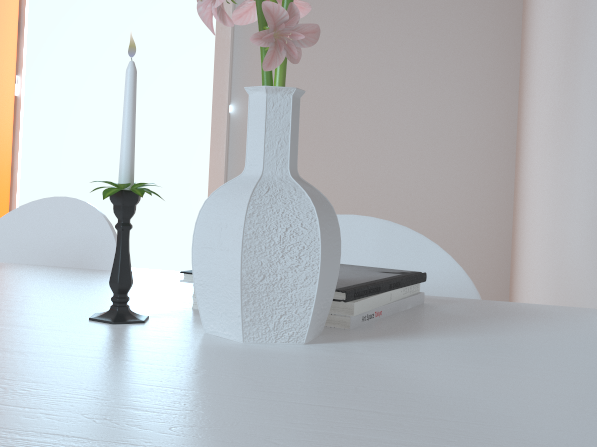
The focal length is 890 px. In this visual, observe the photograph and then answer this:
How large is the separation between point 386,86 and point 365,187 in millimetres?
401

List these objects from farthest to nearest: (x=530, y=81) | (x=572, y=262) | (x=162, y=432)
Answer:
(x=530, y=81)
(x=572, y=262)
(x=162, y=432)

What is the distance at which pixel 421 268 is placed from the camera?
1329 millimetres

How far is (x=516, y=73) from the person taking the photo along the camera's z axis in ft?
11.1

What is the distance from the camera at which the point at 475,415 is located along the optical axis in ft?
2.04

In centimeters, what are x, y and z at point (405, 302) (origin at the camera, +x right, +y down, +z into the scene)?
(13, 9, 109)

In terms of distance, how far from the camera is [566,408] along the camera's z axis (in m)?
0.66

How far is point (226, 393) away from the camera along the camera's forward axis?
63 centimetres

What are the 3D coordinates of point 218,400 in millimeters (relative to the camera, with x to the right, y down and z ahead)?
(-55, 121, 614)

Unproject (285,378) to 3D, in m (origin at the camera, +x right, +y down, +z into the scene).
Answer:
(-0.01, 0.12, 0.69)

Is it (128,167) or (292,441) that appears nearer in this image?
(292,441)

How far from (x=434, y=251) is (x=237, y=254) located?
0.58 meters

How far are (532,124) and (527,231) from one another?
32 centimetres

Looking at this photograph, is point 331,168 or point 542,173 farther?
point 331,168

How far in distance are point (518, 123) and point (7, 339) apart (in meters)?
2.79

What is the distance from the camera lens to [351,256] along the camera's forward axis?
1365 mm

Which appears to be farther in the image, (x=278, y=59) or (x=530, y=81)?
(x=530, y=81)

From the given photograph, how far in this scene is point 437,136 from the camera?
3.43 metres

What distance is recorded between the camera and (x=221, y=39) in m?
3.53

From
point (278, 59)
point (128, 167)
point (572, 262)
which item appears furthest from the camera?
point (572, 262)

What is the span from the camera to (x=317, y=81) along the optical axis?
138 inches

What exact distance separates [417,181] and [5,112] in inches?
67.5

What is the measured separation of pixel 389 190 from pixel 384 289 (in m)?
2.48
